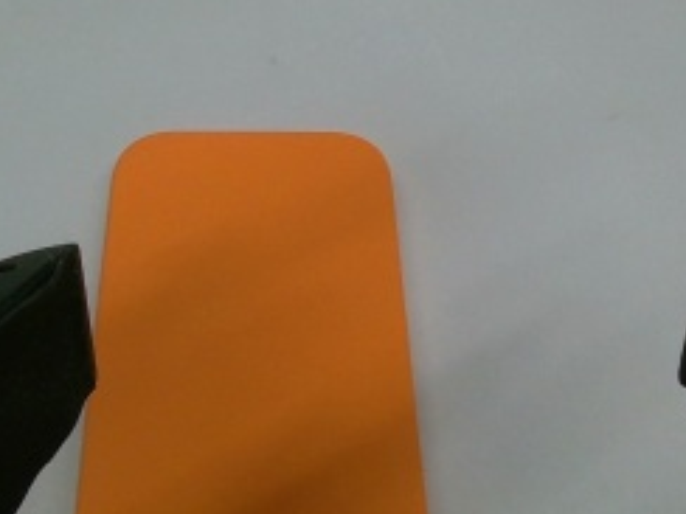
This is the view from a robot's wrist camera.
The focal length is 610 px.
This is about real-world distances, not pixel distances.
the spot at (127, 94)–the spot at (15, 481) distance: 13.8 centimeters
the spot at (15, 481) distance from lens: 7.0 centimeters
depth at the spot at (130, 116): 17.9 centimeters
